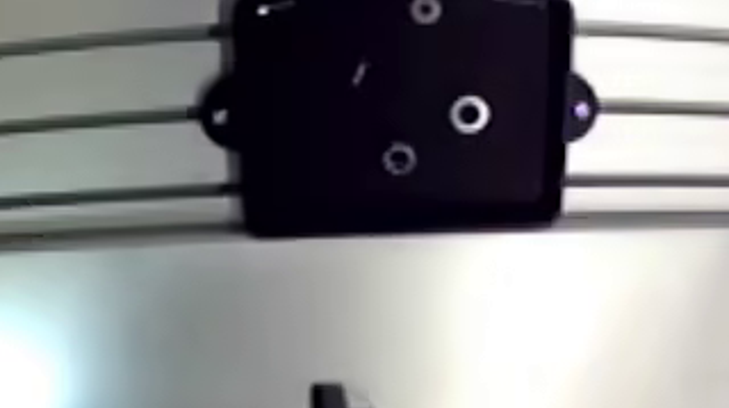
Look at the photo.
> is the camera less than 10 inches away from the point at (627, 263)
no
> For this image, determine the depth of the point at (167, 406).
22.8 inches
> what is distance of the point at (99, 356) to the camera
22.1 inches
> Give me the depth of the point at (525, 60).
20.6 inches
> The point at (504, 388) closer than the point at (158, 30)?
no
